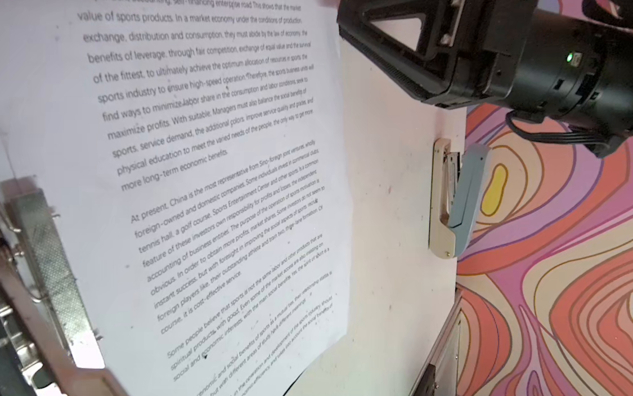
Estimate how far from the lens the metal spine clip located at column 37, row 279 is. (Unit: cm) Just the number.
12.1
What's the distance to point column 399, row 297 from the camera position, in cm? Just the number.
46.1
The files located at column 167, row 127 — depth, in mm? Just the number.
163
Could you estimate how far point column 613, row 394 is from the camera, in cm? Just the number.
69.2
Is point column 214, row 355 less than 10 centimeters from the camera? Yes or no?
no
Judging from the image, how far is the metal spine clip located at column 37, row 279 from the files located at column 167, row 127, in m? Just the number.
0.074
